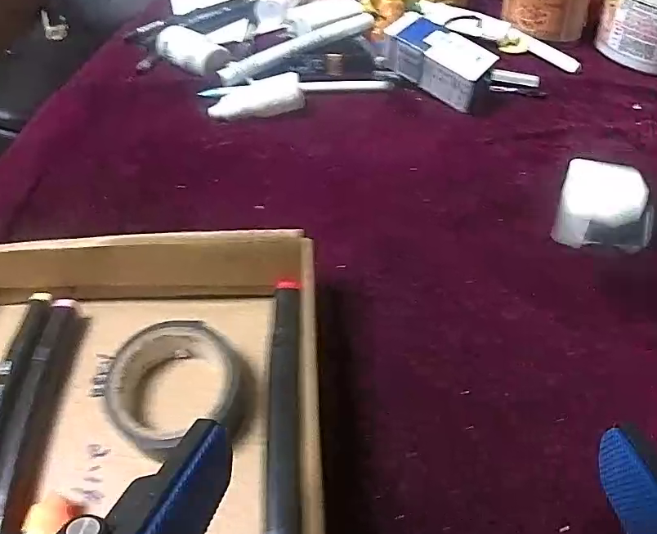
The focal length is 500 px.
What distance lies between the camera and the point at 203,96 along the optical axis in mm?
370

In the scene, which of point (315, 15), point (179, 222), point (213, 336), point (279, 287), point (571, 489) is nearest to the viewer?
point (571, 489)

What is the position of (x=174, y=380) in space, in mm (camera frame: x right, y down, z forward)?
(-68, 48, 208)

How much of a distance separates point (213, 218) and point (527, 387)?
18.7 centimetres

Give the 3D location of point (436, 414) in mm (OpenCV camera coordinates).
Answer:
(43, 60, 194)

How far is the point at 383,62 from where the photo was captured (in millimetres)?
356

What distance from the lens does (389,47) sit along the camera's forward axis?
0.338m

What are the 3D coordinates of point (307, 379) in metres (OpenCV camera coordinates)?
(-0.008, 0.038, 0.171)

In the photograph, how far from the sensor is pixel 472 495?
16.9 centimetres

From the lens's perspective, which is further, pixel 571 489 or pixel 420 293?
pixel 420 293

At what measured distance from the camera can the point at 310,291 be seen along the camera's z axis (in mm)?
194

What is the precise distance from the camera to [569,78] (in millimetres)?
370

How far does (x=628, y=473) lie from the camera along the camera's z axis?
0.083 m

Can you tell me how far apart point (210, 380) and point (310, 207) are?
0.382 feet

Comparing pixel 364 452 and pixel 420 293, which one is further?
pixel 420 293

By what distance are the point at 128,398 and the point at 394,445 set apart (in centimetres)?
11.2

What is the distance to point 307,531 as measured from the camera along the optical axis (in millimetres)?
156

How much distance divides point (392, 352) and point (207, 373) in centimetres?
8.1

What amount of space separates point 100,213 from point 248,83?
0.515 feet

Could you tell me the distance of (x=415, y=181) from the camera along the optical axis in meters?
0.289

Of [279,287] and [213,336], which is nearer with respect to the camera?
[213,336]

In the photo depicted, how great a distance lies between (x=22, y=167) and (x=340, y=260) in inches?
10.80

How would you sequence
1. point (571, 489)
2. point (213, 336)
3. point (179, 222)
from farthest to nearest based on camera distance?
1. point (179, 222)
2. point (213, 336)
3. point (571, 489)
